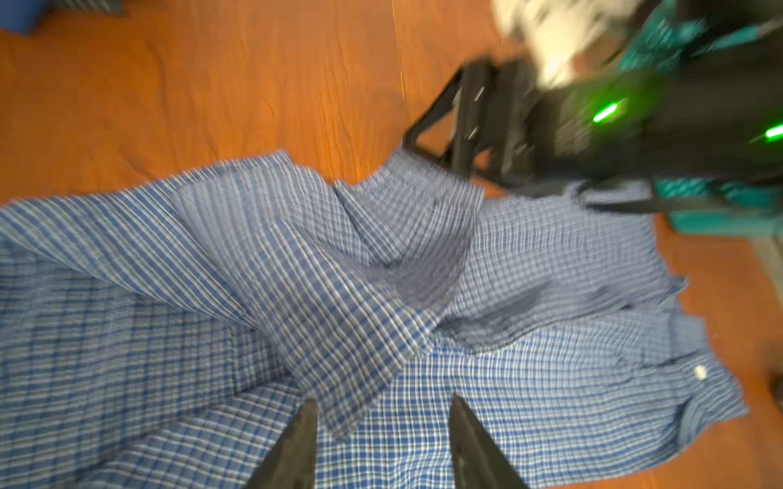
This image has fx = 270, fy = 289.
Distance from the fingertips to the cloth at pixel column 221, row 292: 6 inches.
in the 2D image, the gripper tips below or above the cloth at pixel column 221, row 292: Below.
